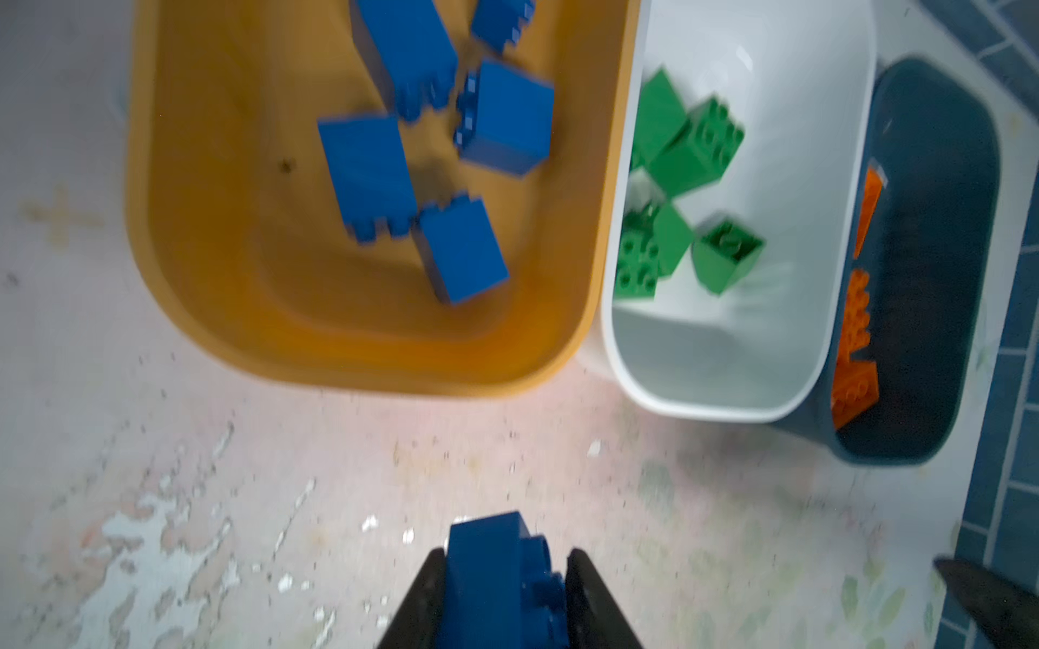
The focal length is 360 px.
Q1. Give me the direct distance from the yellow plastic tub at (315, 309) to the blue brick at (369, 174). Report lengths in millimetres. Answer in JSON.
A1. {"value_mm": 68}

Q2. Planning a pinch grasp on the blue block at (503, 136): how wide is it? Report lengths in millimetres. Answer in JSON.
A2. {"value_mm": 49}

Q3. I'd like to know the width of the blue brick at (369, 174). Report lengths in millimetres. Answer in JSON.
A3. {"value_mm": 31}

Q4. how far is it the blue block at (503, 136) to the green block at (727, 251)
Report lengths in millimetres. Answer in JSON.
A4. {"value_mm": 166}

